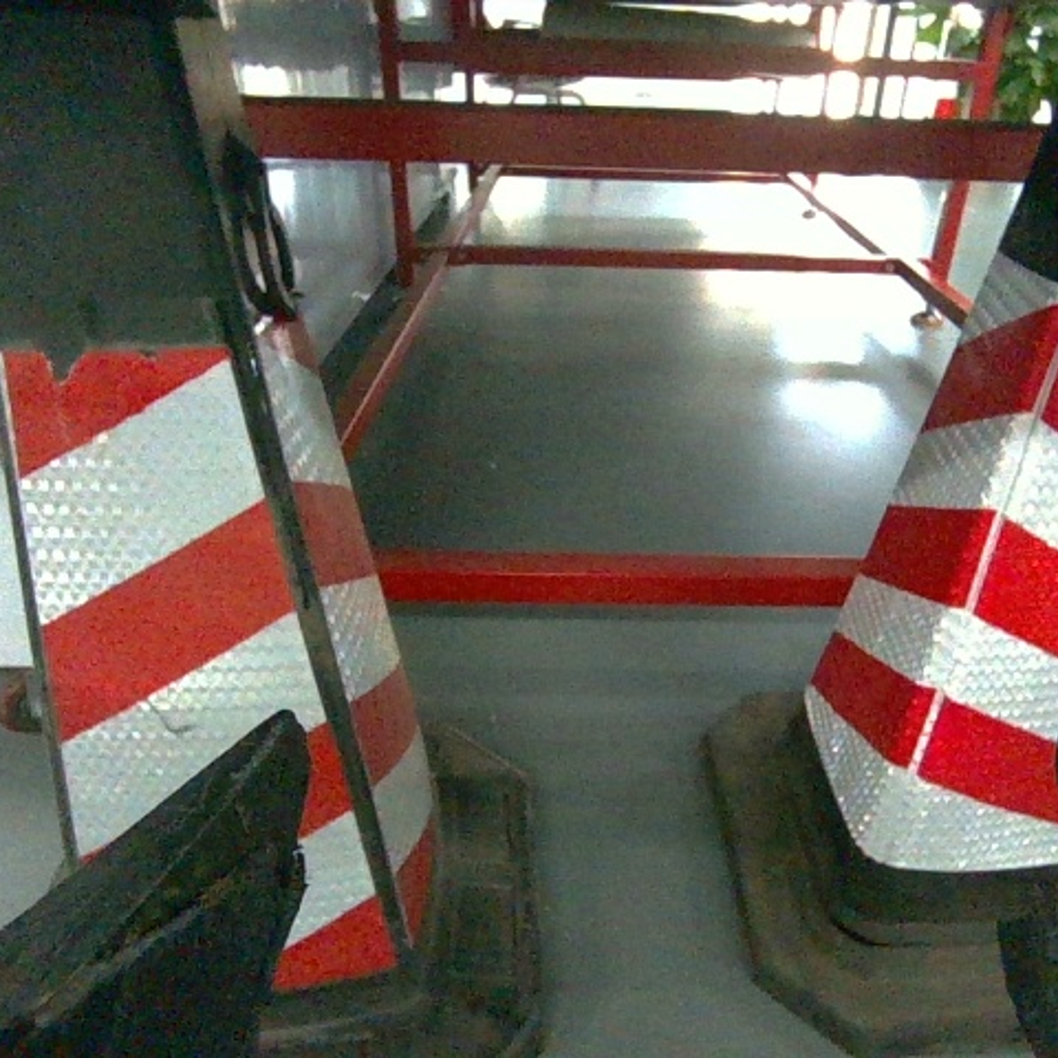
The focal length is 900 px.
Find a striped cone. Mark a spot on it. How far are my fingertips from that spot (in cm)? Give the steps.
Where the fingertips would meet: at (688, 752), depth ≈ 10.0 cm
Striped cone: at (177, 649), depth ≈ 45.0 cm
Forward = object depth − fingertip depth = 45.0 − 10.0 = 35.0 cm
Right of the fingertips ≈ -22.7 cm
Down from the fingertips ≈ 2.7 cm
Total distance = √(forward² + right² + down²) = √(35.0² + (-22.7)² + 2.7²) = 41.8 cm
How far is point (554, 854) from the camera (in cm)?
78.7
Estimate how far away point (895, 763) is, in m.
0.633
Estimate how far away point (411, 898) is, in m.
0.592
